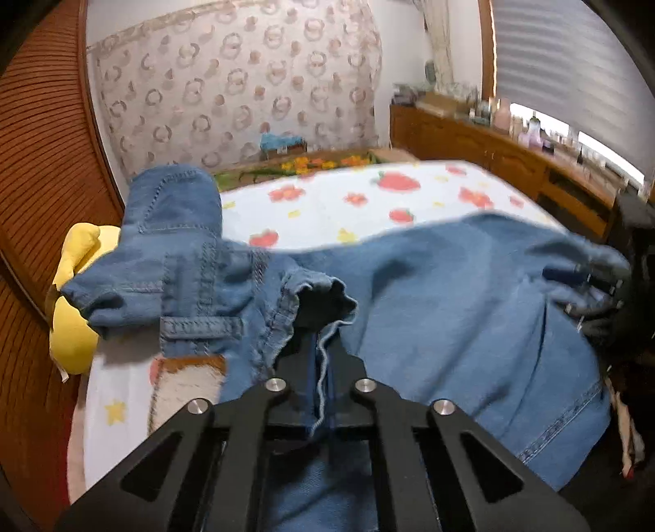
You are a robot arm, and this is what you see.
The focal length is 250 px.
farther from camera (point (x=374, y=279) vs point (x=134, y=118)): point (x=134, y=118)
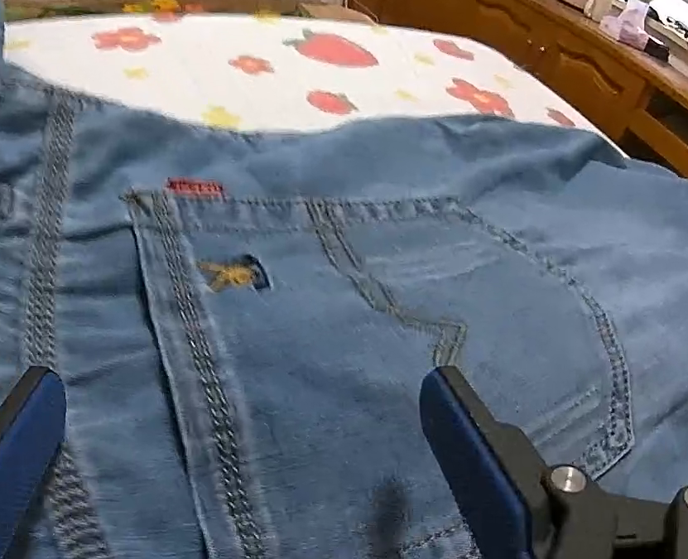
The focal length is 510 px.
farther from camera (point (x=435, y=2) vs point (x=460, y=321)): point (x=435, y=2)
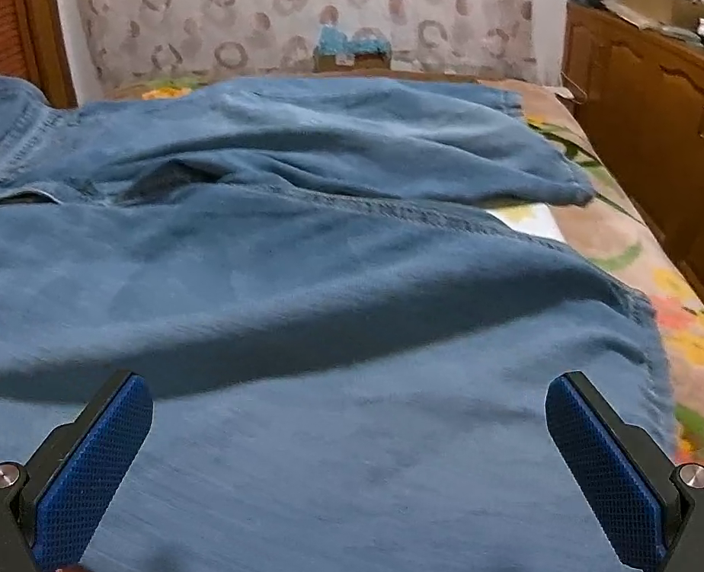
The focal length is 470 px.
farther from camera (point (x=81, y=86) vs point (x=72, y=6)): point (x=81, y=86)
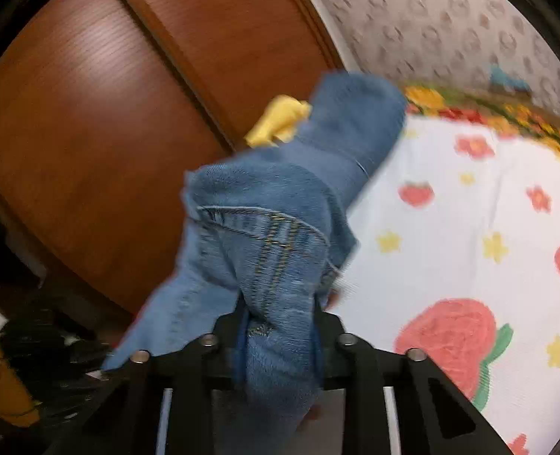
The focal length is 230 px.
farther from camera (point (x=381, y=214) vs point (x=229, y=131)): point (x=229, y=131)
